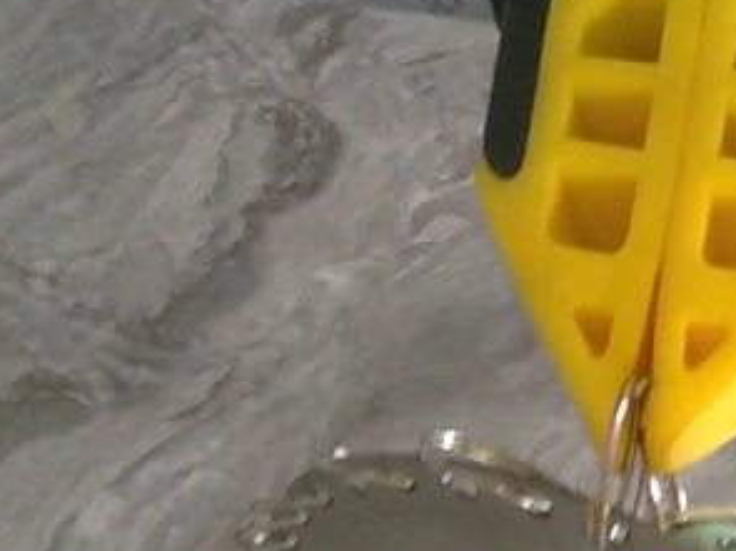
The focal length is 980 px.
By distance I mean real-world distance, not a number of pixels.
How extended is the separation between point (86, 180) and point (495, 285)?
26.9 centimetres

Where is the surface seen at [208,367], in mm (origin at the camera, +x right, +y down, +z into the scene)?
(-78, 46, 513)

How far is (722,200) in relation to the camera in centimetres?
11.2

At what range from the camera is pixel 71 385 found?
1.693 ft

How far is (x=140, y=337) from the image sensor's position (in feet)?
1.75

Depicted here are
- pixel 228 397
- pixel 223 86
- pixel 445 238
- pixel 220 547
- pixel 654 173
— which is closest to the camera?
pixel 654 173

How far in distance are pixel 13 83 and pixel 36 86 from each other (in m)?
0.02

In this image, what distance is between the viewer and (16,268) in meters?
0.58

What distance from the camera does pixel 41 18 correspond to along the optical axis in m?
0.79

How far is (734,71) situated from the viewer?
112 millimetres

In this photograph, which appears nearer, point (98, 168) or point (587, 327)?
point (587, 327)

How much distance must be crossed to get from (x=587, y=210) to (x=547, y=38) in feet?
0.07

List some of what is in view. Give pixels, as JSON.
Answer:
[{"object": "keyring", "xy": [363, 502]}]

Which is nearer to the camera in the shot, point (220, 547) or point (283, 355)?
point (220, 547)

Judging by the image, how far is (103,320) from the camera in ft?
1.79

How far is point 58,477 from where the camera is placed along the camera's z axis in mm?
476

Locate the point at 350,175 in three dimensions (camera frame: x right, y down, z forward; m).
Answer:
(-0.009, -0.061, 0.614)

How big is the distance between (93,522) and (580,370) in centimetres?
38.1
